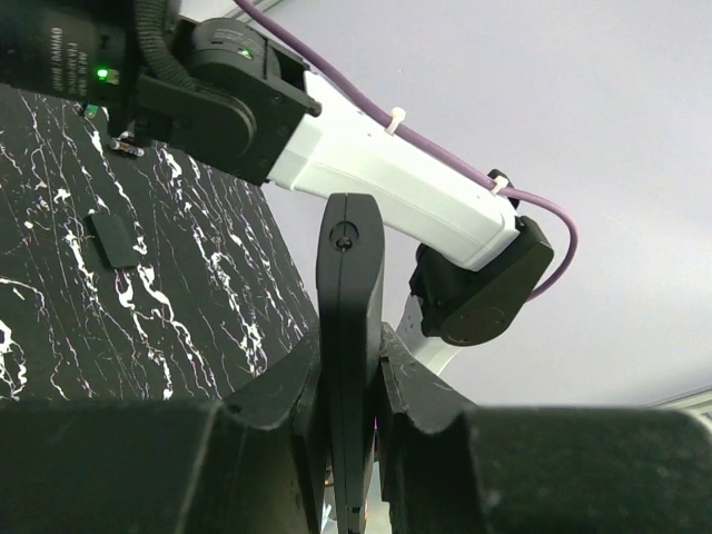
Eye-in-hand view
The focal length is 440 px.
The distance from the camera to the remote control at 350,323 comes out to 3.3 inches.
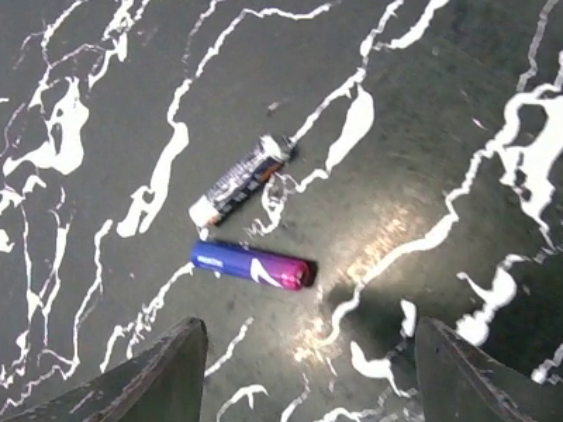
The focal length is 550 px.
The distance from the camera to point 44,343 comes out to 9.8 inches.
